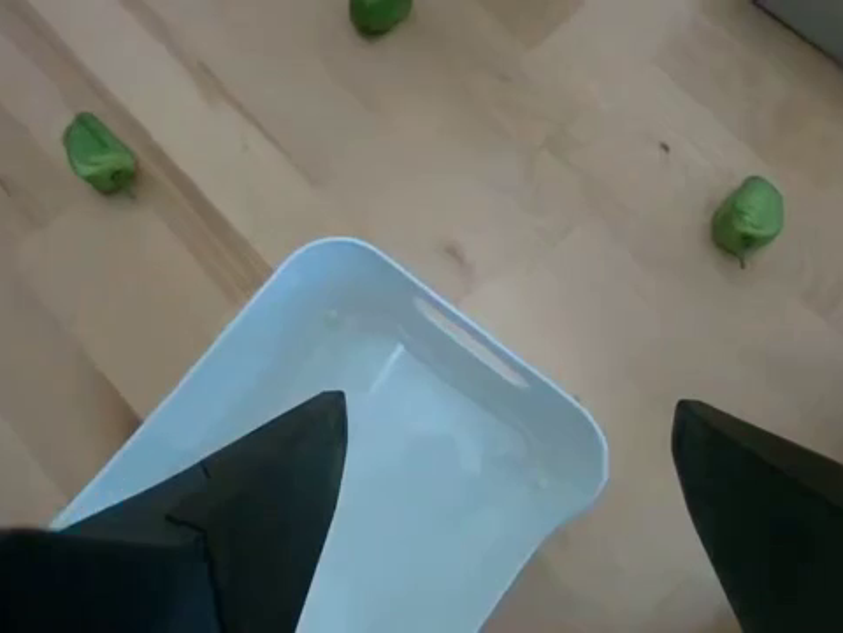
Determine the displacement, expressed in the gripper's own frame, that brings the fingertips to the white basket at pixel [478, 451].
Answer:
0.1 in to the left; 3.9 in down; 5.4 in forward
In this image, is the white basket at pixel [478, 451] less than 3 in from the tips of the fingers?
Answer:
No
